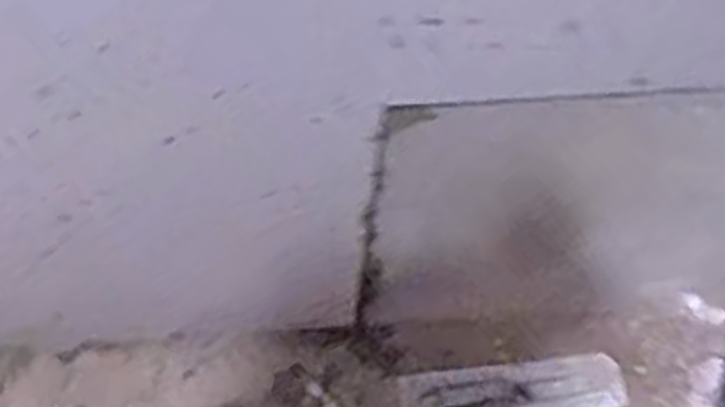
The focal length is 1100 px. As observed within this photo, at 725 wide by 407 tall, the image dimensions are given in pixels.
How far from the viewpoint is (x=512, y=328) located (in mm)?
1548

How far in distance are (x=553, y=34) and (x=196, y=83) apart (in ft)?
0.952

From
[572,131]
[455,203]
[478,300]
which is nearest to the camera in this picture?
[572,131]

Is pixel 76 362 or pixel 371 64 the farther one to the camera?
pixel 76 362

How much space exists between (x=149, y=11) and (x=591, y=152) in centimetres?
61.4

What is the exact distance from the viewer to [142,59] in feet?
2.831

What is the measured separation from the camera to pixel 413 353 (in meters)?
1.542

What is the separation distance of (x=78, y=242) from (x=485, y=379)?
2.105ft

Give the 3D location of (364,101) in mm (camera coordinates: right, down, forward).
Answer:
(1, -88, 957)

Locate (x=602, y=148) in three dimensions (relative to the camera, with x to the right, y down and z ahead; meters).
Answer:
(0.264, -0.060, 1.243)

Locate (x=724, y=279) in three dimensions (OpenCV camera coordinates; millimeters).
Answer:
(476, 101, 1493)

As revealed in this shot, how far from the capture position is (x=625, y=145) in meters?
1.228

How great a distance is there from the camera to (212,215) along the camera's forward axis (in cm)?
115.4

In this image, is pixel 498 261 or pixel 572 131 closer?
pixel 572 131

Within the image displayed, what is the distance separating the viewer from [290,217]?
45.99 inches

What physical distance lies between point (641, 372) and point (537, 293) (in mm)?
247

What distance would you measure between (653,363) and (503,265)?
0.325m

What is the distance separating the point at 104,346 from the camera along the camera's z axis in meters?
1.522

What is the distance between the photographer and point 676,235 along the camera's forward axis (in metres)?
1.392

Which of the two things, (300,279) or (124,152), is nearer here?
(124,152)

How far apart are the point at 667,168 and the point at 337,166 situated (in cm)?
39.7

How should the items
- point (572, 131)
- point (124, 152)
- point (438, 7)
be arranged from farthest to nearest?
point (572, 131) > point (124, 152) > point (438, 7)

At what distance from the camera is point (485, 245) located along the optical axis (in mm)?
1405
